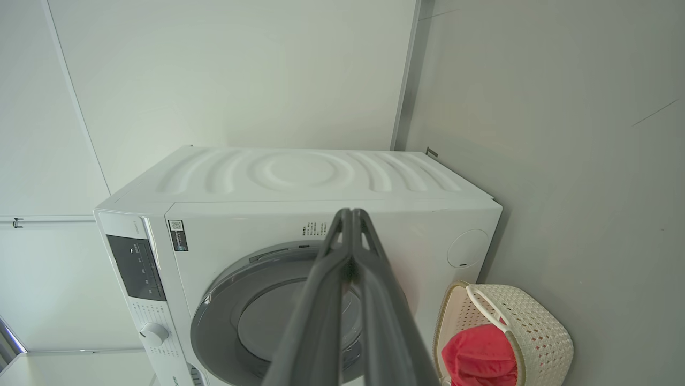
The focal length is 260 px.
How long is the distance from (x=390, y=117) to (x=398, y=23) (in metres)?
0.230

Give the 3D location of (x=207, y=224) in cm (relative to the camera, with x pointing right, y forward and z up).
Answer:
(-17.3, 34.4, -4.2)

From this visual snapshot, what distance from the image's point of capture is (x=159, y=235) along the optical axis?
1.108 feet

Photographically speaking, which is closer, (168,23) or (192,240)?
(192,240)

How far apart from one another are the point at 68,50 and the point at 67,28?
4.6cm

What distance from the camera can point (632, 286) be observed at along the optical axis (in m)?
0.260

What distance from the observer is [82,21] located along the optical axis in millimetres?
539

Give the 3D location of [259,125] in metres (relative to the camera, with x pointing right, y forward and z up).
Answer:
(-0.210, 0.689, 0.173)

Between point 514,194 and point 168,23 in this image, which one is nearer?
point 514,194

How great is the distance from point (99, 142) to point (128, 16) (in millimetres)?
314

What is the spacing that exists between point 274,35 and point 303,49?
7.2 cm

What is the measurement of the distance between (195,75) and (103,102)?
231 mm

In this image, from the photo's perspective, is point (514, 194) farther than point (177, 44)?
No

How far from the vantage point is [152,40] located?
1.860ft

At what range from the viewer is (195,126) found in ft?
2.166

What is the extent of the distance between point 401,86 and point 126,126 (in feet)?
2.303

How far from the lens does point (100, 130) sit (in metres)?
0.634

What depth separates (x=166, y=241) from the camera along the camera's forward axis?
1.121ft

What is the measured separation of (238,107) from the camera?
661 millimetres

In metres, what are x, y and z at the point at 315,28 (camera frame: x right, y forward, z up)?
(-0.059, 0.628, 0.394)

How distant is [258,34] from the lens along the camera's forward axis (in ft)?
1.992
